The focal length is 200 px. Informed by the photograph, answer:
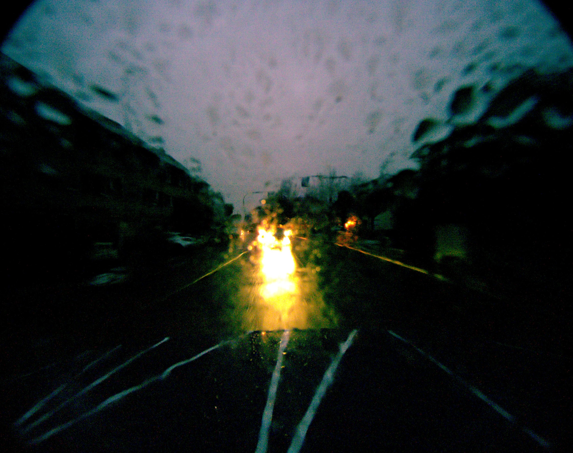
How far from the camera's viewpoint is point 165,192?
61.8 feet

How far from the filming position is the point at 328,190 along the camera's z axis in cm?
2584

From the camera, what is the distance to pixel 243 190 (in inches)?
973

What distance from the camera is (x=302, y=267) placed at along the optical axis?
8.86 m

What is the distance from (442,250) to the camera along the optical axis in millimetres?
7220

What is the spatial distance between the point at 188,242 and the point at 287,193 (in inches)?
1158

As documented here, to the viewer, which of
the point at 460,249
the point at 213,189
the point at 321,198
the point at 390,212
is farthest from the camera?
the point at 390,212

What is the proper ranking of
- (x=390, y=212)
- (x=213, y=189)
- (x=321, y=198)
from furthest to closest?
1. (x=390, y=212)
2. (x=213, y=189)
3. (x=321, y=198)

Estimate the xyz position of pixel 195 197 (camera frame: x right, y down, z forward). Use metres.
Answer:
(-11.59, -3.86, 25.24)

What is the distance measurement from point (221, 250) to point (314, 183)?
1413 cm

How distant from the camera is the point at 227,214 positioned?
53.8 meters

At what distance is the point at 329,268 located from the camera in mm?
8188

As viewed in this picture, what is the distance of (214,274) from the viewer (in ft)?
25.8

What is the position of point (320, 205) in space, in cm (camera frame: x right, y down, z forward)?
(398, -285, 2453)

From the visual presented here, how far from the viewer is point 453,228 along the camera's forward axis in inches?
299

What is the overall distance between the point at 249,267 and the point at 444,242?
7541 mm

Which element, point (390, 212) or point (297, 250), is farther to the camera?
point (390, 212)

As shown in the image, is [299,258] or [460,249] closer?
[460,249]

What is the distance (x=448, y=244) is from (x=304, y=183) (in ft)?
45.7

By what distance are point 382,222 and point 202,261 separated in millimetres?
38233

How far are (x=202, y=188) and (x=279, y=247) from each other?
53.5 feet

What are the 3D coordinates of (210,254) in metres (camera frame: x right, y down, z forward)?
(-5.03, 1.69, 13.13)

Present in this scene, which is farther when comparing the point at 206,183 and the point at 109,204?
the point at 206,183
